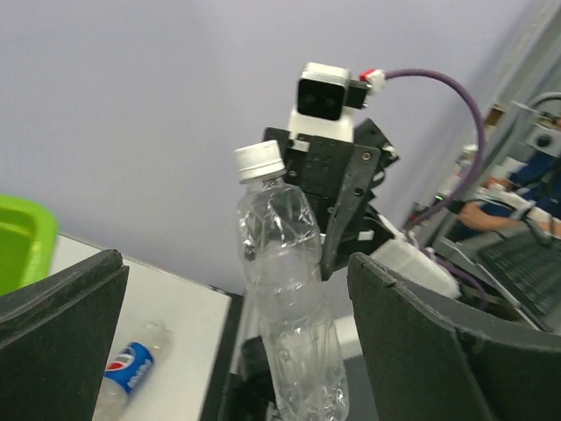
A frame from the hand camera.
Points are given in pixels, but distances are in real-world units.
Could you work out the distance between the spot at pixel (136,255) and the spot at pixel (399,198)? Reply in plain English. Straight-line distance, the spot at pixel (136,255) to the spot at pixel (399,198): 25.1 inches.
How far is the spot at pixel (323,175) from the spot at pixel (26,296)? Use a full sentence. The estimated distance from the spot at pixel (26,296) to the spot at pixel (323,175) is 10.4 inches.
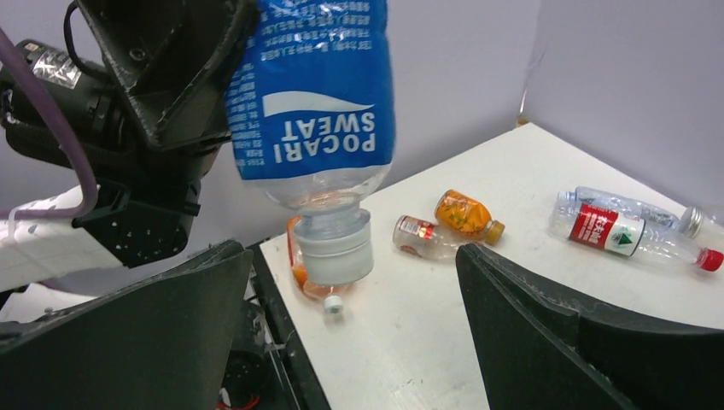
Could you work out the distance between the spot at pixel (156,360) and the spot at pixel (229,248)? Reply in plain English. Straight-line distance, the spot at pixel (156,360) to the spot at pixel (229,248): 2.1 inches.
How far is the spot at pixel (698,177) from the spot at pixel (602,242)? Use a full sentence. The estimated distance from the spot at pixel (602,242) to the spot at pixel (698,177) is 9.0 inches.
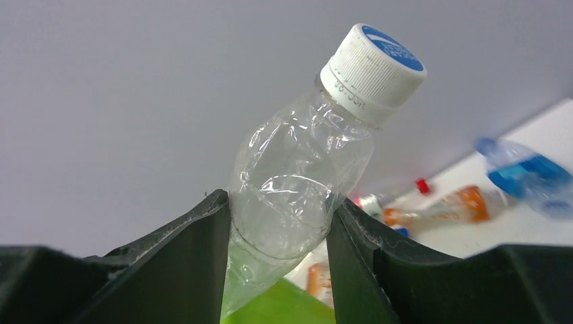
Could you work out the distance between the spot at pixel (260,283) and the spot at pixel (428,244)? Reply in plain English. Straight-line distance, the spot at pixel (260,283) to the spot at pixel (428,244): 20.0 inches.
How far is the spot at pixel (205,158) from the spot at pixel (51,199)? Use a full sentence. The estimated distance from the spot at pixel (51,199) to the spot at pixel (205,158) is 15.5 inches.
